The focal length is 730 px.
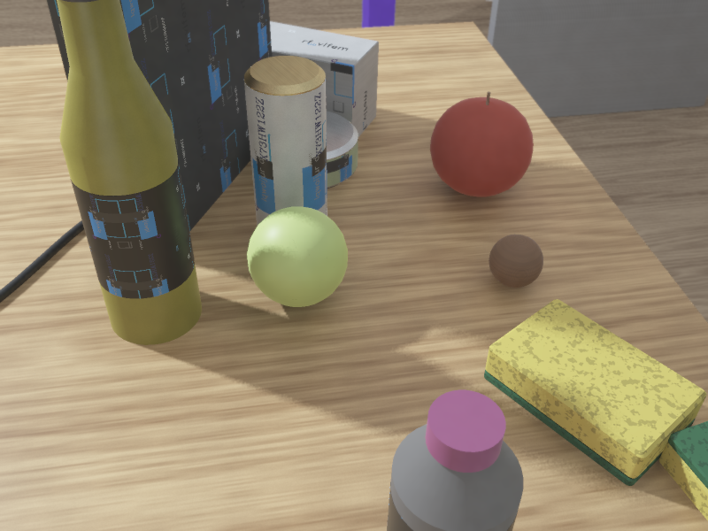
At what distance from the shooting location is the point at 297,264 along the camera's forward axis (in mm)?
452

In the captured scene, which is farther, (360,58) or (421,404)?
(360,58)

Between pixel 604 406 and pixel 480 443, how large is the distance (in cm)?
15.4

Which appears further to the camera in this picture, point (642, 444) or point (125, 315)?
point (125, 315)

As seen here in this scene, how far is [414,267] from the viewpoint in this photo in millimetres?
530

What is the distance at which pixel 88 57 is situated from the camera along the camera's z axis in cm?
35.9

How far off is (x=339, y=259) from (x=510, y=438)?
0.151m

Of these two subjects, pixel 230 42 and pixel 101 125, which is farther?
pixel 230 42

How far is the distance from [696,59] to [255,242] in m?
2.260

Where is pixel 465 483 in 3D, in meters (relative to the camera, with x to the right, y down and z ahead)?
(0.043, 0.084, 0.280)

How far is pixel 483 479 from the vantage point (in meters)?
0.282

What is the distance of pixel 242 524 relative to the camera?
37.1cm

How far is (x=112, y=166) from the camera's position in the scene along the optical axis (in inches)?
15.04

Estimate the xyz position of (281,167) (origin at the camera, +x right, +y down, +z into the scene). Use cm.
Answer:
(-4.8, -6.6, 49.0)

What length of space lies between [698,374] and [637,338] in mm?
42

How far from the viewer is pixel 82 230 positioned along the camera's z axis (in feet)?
1.827

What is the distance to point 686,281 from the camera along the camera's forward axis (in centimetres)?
173.5
